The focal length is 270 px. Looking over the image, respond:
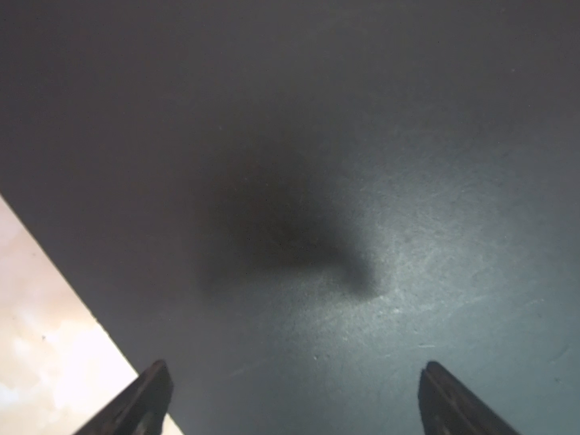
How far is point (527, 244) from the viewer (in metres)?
0.11

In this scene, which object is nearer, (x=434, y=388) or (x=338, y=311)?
(x=434, y=388)

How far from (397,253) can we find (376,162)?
0.04m

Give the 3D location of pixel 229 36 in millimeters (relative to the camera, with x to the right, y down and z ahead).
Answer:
(-20, -55, 89)

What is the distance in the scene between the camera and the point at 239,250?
0.11 m

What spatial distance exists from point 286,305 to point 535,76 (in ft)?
0.40

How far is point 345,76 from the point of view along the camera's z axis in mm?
93

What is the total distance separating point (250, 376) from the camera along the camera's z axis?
5.01 inches

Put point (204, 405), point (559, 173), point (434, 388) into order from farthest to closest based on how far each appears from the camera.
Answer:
1. point (204, 405)
2. point (559, 173)
3. point (434, 388)

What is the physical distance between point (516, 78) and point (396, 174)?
0.05 metres

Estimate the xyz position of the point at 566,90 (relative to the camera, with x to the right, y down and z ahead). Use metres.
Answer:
(0.099, -0.042, 0.095)

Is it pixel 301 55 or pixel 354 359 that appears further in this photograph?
pixel 354 359

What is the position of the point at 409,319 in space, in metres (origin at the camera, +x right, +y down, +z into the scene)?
(0.054, 0.043, 0.120)

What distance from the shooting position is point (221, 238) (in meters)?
0.11

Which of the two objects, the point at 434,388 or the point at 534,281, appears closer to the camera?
the point at 434,388

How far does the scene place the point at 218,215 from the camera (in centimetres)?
10.5

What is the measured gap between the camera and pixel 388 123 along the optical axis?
97 millimetres

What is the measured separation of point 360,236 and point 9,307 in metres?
0.15

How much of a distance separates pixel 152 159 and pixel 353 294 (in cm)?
9.4

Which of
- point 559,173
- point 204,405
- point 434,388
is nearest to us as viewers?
point 434,388

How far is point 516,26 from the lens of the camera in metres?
0.09

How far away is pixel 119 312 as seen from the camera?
0.382ft

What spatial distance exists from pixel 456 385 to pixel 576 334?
10.0cm
